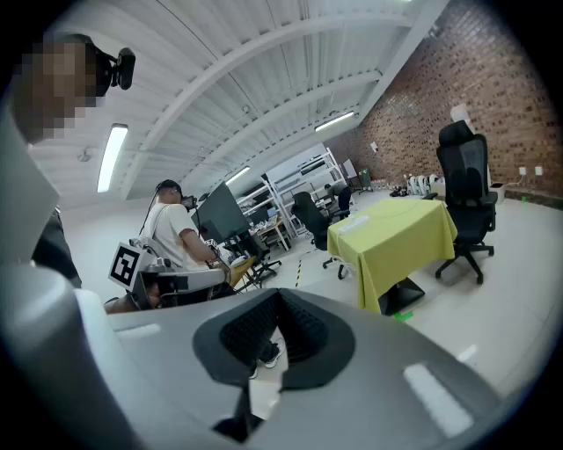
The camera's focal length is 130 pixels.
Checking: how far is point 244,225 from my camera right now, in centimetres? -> Roughly 168.0 centimetres.
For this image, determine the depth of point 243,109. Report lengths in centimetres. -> Roughly 185.2 centimetres.
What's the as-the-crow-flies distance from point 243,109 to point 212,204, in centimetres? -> Roughly 175.3 centimetres.
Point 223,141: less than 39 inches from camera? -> No.
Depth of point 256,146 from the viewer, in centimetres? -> Roughly 340.5 centimetres.
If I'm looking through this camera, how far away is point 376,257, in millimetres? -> Roughly 526 millimetres.
